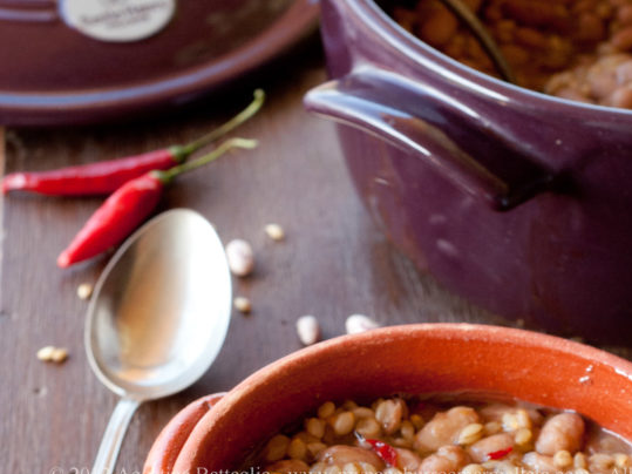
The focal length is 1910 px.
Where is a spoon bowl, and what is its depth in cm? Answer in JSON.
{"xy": [161, 307], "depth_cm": 64.0}
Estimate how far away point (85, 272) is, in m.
0.676
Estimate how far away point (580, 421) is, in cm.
52.8
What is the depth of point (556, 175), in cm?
56.8
